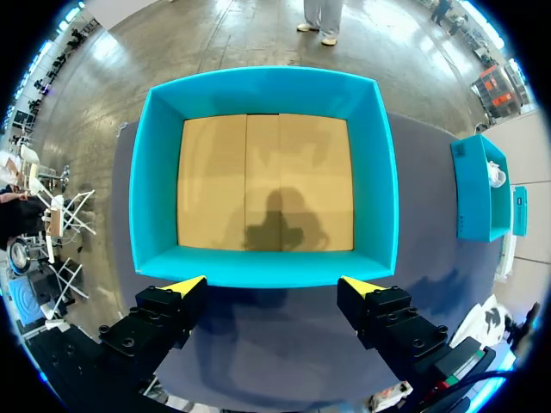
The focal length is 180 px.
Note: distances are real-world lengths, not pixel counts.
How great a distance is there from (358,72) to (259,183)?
156.1 cm

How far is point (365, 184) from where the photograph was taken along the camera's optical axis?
0.29m

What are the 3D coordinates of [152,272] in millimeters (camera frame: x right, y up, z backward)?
(-169, -86, -203)

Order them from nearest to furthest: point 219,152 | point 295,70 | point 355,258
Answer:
point 295,70, point 355,258, point 219,152

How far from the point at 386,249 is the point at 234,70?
33.7 cm

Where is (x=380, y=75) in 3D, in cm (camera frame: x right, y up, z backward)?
(98.0, 124.4, -110.1)

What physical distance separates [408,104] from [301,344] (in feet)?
6.16

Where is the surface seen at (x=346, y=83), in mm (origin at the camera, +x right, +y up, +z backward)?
(114, 200, -219)

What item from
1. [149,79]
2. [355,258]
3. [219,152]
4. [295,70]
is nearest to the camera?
[295,70]

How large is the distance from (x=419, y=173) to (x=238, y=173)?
437 millimetres

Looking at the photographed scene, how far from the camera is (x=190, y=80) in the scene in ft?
0.68

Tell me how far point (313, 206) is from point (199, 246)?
23.7 cm

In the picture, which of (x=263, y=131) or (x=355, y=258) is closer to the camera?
(x=355, y=258)

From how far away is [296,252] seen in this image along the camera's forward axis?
331 mm

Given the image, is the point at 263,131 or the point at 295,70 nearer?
the point at 295,70

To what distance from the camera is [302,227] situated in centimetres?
33.8

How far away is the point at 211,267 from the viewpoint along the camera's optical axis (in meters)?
0.24

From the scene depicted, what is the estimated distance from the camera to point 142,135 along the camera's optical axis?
0.21 m

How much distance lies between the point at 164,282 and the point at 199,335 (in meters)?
0.16

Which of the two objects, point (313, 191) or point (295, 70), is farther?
point (313, 191)

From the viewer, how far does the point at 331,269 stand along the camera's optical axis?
238mm

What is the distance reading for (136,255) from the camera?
201mm

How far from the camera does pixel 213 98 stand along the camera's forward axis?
0.27 metres
